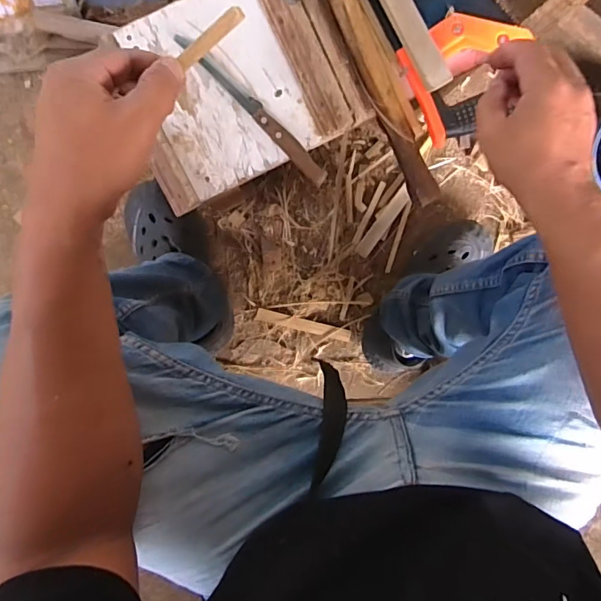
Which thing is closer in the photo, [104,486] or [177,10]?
[104,486]

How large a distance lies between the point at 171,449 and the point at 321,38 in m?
0.383

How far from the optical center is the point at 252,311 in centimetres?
79.4

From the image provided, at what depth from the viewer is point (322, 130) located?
18.27 inches

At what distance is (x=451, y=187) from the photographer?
30.61 inches

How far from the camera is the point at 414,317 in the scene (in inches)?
26.71

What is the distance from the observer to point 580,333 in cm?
34.9

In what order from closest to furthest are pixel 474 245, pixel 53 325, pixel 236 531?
1. pixel 53 325
2. pixel 236 531
3. pixel 474 245

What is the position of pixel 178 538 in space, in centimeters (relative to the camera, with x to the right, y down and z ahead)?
(-10.0, 19.3, 37.9)

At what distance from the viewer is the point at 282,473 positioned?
16.21 inches

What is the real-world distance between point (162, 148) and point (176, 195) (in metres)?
0.047

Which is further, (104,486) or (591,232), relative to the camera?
(591,232)

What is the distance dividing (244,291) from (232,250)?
72 millimetres

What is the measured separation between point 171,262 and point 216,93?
275 mm

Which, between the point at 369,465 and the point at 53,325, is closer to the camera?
the point at 53,325

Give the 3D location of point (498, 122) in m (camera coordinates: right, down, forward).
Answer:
(0.152, -0.137, 0.358)

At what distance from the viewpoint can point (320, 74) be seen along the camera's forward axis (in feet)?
1.435

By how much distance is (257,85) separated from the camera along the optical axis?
458mm

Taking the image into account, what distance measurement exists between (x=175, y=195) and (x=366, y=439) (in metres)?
0.306

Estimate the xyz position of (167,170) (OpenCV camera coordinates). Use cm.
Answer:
(-13.2, -12.9, 46.5)

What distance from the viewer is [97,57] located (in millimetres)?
282

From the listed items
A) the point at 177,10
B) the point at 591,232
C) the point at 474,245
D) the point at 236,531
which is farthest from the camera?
the point at 474,245

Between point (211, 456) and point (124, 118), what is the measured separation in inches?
10.38
